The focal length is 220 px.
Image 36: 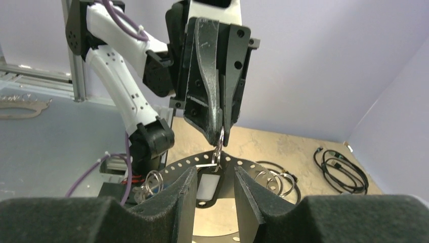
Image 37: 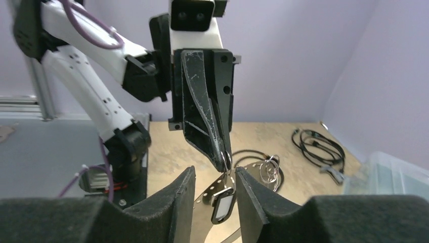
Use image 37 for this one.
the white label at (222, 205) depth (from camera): 19.7 cm
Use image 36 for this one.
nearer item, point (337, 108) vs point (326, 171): Point (326, 171)
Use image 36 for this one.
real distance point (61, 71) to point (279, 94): 80.7 cm
